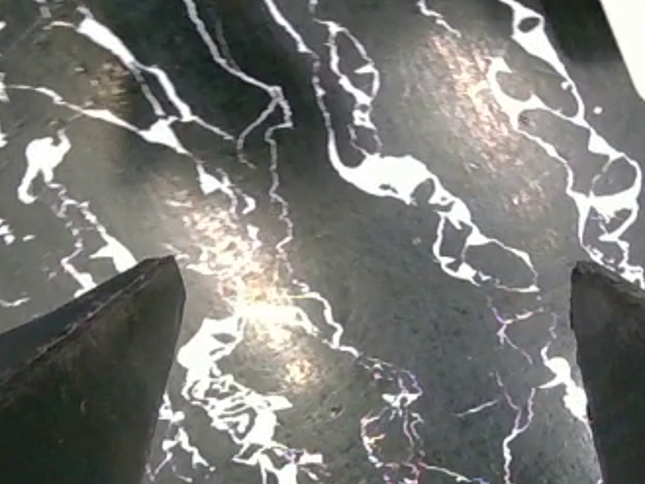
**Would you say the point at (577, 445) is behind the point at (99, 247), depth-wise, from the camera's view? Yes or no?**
Yes.

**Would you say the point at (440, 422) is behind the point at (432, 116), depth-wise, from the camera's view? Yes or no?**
Yes.

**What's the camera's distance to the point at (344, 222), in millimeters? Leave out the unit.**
245

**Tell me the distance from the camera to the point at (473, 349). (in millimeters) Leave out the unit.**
268

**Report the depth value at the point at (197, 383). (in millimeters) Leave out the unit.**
260

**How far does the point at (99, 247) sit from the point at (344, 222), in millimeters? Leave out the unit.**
76

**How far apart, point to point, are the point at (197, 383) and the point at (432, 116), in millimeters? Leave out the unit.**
116

